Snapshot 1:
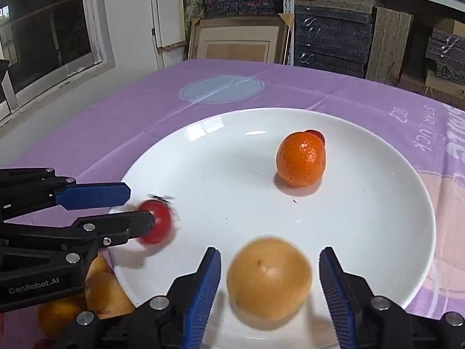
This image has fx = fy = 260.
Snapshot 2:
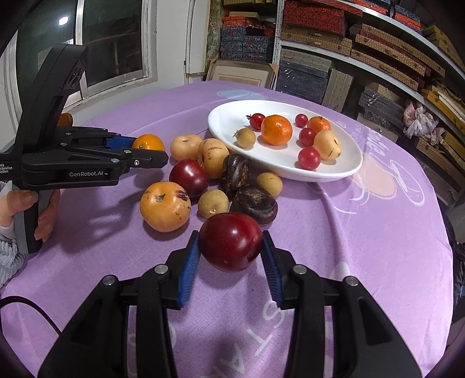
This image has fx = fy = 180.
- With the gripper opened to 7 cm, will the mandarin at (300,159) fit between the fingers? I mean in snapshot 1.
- Yes.
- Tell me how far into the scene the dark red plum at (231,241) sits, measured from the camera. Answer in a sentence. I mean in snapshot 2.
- That's 10.0 cm.
